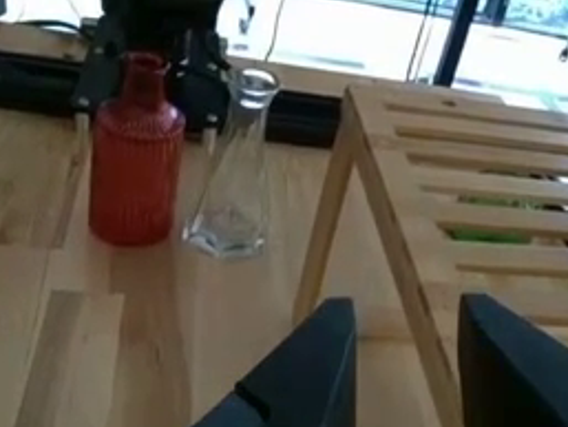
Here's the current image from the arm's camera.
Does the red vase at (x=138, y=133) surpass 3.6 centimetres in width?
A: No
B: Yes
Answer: B
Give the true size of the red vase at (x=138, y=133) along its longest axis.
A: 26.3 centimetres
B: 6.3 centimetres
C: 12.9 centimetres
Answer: C
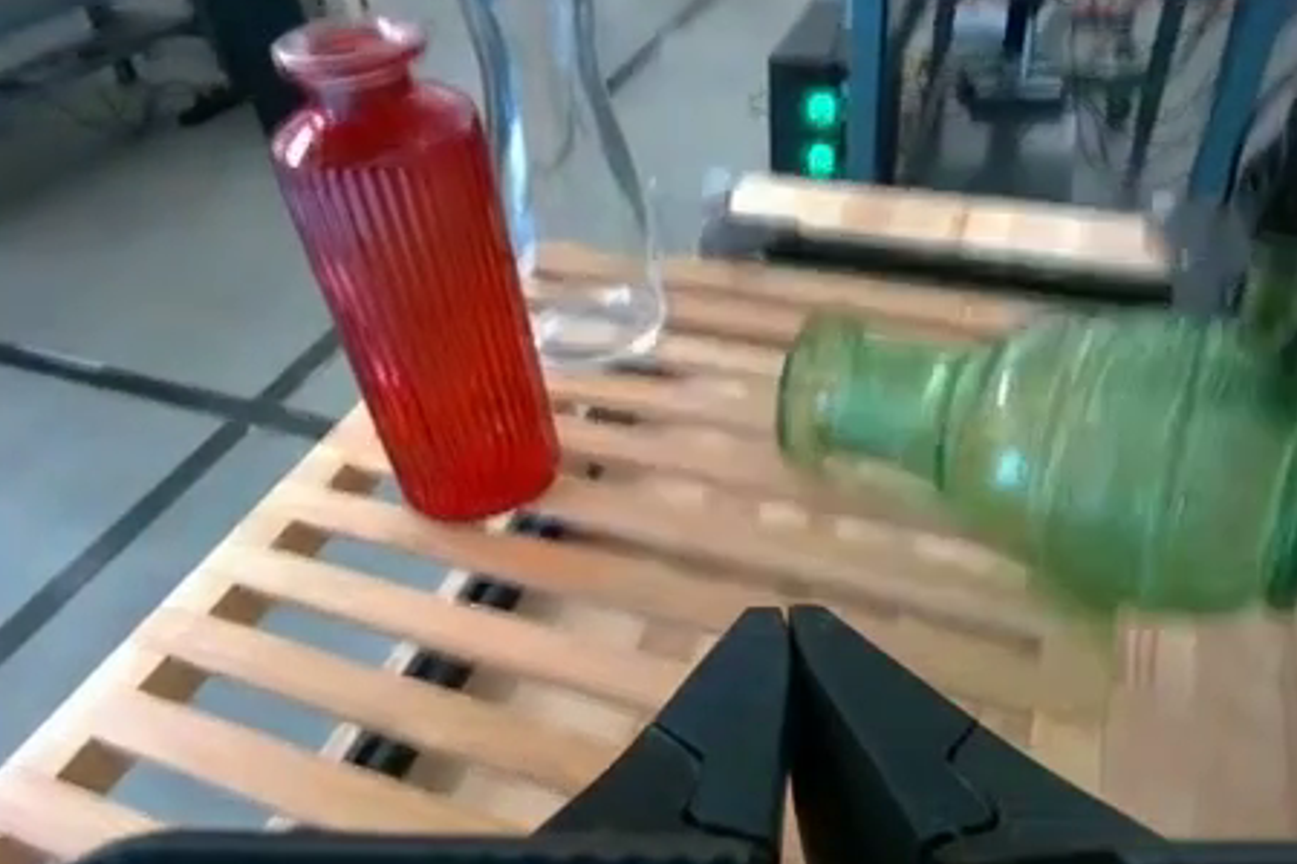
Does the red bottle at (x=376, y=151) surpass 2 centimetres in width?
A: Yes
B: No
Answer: A
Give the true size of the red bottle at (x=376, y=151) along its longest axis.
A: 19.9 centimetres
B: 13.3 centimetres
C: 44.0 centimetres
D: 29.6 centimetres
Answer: B
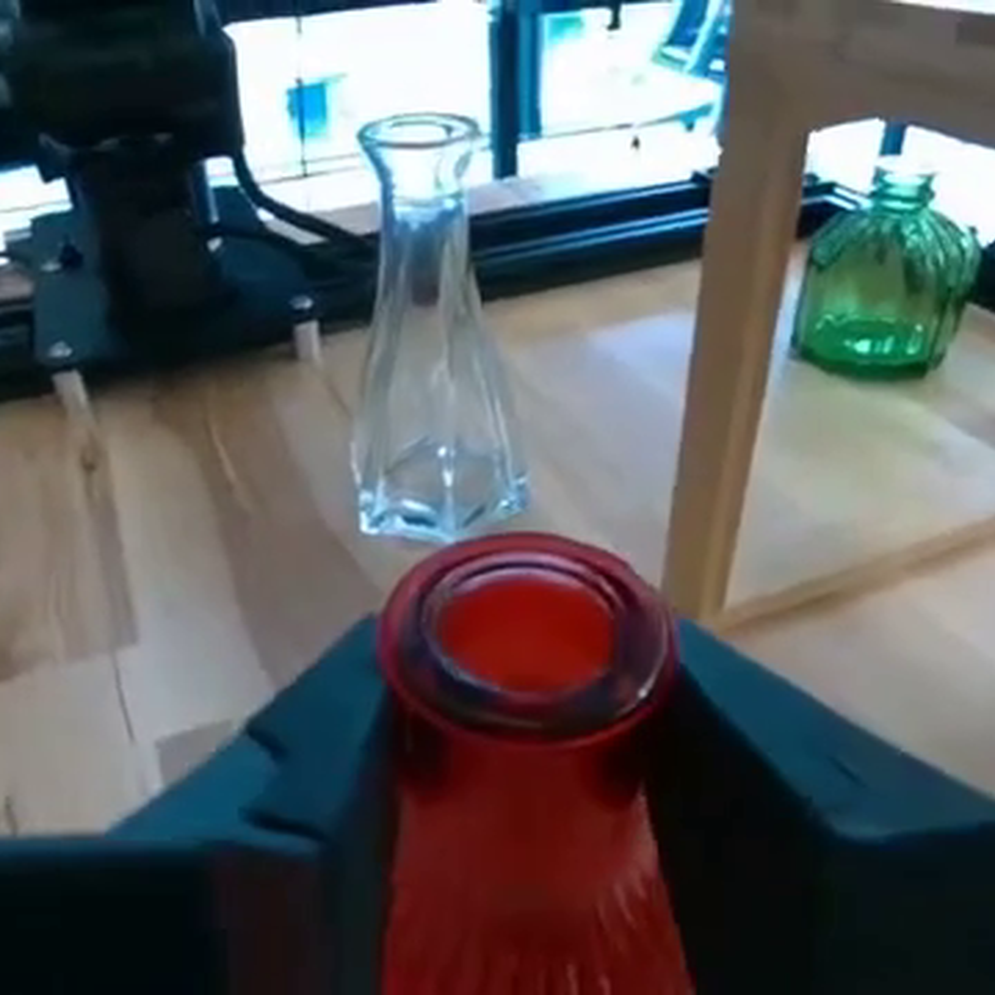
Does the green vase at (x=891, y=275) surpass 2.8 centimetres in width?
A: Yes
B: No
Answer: A
